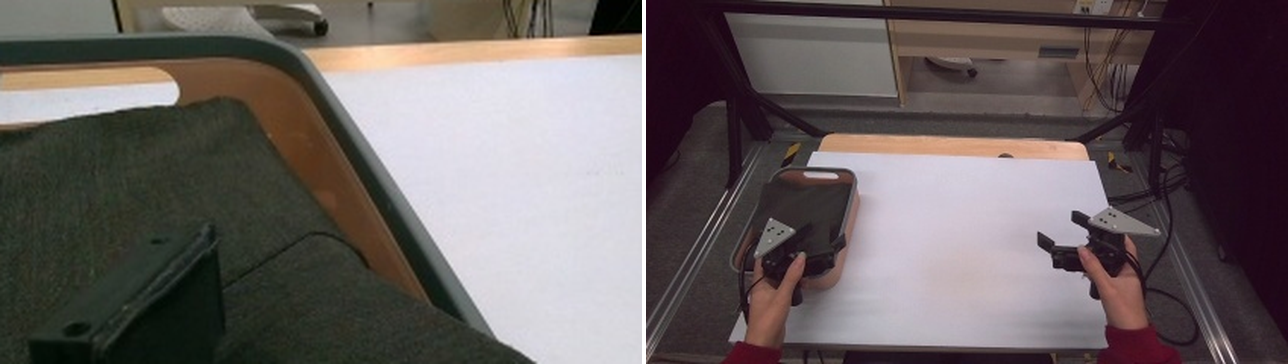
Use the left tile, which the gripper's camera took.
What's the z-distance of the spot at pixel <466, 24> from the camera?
approx. 193.5 centimeters
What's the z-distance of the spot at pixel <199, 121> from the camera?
approx. 22.0 centimeters
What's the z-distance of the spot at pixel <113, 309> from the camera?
approx. 6.4 centimeters
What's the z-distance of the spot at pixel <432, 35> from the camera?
approx. 219.7 centimeters
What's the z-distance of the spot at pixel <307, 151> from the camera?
approx. 22.1 centimeters
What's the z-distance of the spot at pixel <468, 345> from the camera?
approx. 8.8 centimeters
